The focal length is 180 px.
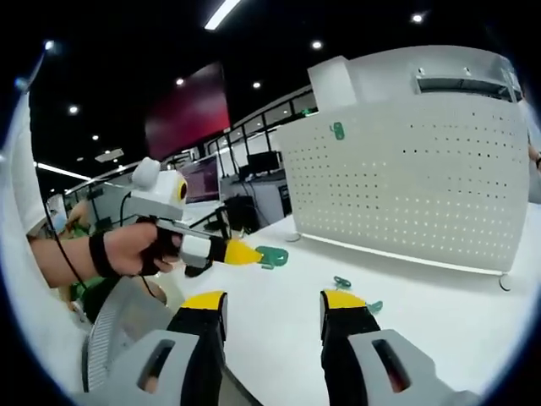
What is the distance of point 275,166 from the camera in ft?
10.395

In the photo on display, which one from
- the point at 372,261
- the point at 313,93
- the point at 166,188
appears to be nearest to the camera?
the point at 166,188

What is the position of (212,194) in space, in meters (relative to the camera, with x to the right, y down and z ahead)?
(-0.292, -0.069, 0.821)

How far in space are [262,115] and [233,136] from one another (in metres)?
1.483

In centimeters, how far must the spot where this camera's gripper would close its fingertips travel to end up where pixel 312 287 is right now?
26.6

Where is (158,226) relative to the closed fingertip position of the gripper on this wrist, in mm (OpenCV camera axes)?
(-140, -36, 43)

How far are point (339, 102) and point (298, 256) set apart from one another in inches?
103.27

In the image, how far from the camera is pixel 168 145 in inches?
28.73

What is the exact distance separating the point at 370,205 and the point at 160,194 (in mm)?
422

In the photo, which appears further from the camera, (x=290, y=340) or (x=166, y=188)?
(x=290, y=340)

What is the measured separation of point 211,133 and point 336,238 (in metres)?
0.600

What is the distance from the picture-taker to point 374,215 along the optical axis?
1.268 ft

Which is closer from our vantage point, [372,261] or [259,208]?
[372,261]

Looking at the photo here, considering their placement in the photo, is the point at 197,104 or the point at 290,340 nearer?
the point at 290,340

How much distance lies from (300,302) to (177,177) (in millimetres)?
310

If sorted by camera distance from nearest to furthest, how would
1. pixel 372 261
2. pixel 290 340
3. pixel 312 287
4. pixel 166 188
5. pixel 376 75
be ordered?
pixel 166 188, pixel 290 340, pixel 312 287, pixel 372 261, pixel 376 75

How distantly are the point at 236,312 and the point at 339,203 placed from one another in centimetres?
36.7

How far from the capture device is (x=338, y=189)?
0.444 m

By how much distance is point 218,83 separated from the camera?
0.564m

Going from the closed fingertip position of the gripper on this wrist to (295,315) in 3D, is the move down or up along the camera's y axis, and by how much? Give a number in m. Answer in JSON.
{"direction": "down", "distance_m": 0.142}

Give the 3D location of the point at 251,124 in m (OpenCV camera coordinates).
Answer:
(-0.656, -2.515, 4.874)

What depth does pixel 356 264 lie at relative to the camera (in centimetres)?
39.4

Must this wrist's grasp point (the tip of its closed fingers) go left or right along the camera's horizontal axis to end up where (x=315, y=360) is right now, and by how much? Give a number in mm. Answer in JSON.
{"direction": "right", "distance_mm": 50}

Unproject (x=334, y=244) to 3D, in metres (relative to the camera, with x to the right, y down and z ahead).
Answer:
(0.183, 0.104, 0.510)

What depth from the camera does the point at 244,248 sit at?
0.202 meters

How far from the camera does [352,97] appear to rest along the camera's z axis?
2.038m

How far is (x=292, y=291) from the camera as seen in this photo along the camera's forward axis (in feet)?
1.174
